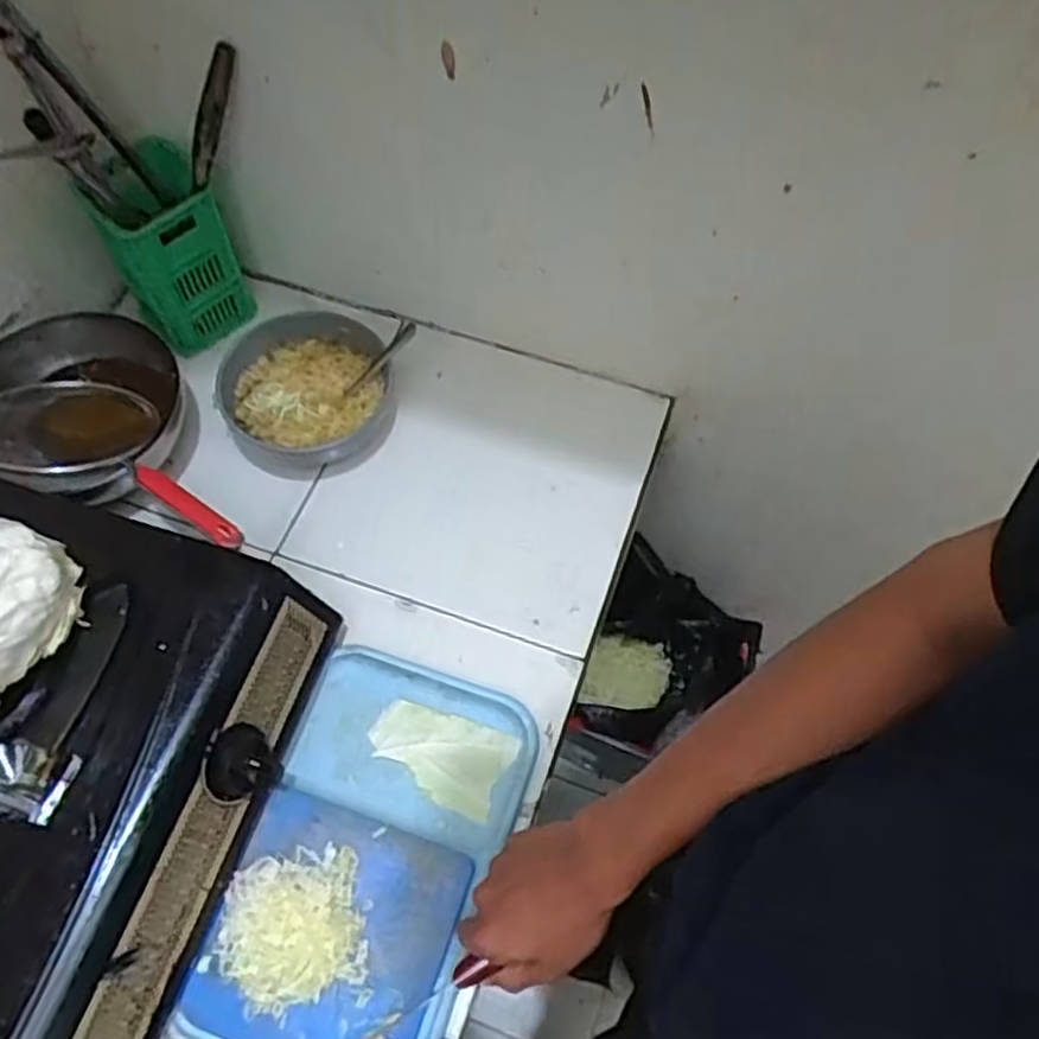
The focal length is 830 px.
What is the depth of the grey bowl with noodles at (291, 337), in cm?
78.6
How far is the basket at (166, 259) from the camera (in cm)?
78.5
